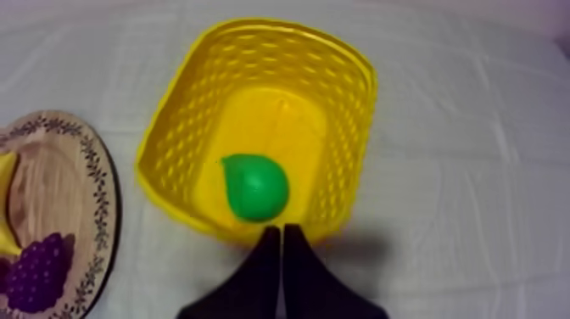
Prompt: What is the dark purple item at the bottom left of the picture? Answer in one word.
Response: Grapes

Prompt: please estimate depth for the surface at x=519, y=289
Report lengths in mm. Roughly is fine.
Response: 326

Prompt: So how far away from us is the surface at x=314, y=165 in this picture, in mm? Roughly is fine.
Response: 368

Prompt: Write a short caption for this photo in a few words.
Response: Green toy in a yellow basket

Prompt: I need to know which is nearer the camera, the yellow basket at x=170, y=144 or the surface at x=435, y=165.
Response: yellow basket at x=170, y=144

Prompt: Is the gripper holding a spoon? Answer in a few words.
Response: No, it isn't.

